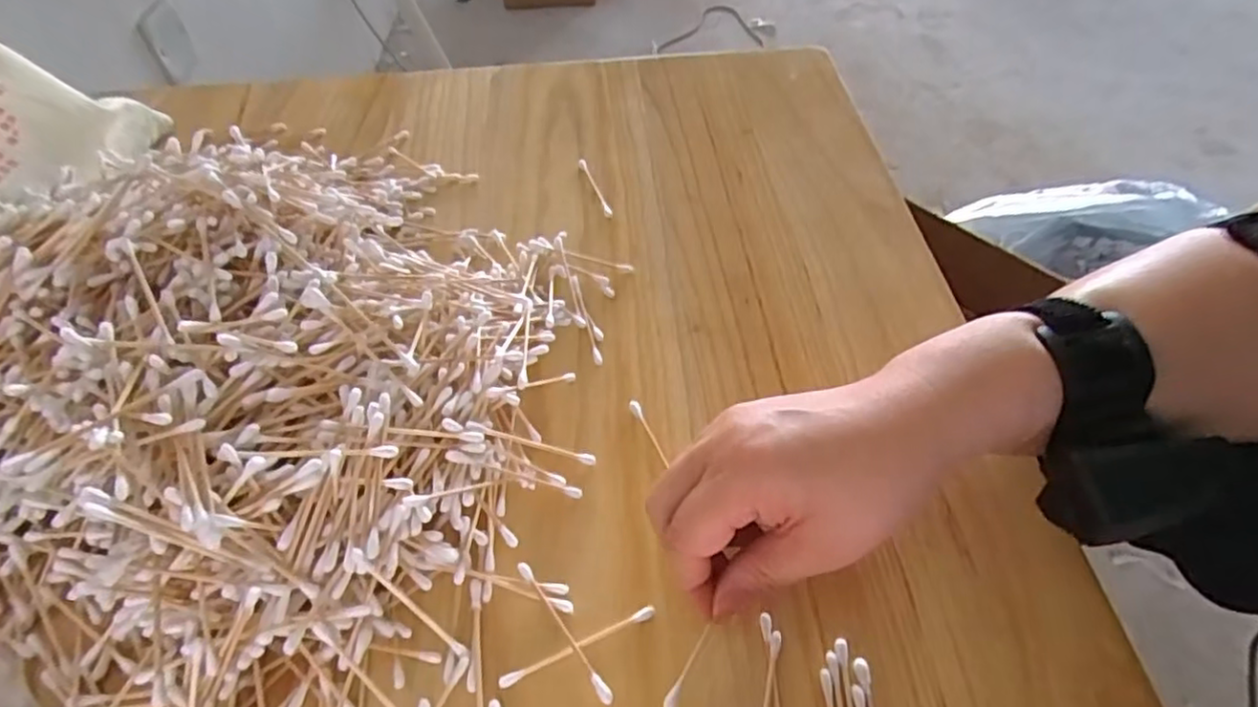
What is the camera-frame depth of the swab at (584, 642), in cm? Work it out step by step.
Opposite edges: (498, 685), (656, 609)
Actual size across the view ~ 7.6 cm
Size in pixels = sqrt((656 - 498)**2 + (685 - 609)**2) = 175 px
Focal length ~ 670 px
Distance = focal length * actual size / size in pixels = 670 * 7.6 / 175 = 29.1 cm
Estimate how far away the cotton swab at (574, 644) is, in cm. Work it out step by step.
Opposite edges: (518, 564), (611, 704)
Actual size across the view ~ 7.4 cm
Size in pixels = sqrt((611 - 518)**2 + (704 - 564)**2) = 168 px
Distance = focal length * actual size / size in pixels = 670 * 7.4 / 168 = 29.5 cm
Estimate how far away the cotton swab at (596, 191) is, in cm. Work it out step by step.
Opposite edges: (579, 159), (611, 218)
Actual size across the view ~ 5.1 cm
Size in pixels = sqrt((611 - 579)**2 + (218 - 159)**2) = 67 px
Distance = focal length * actual size / size in pixels = 670 * 5.1 / 67 = 51.0 cm
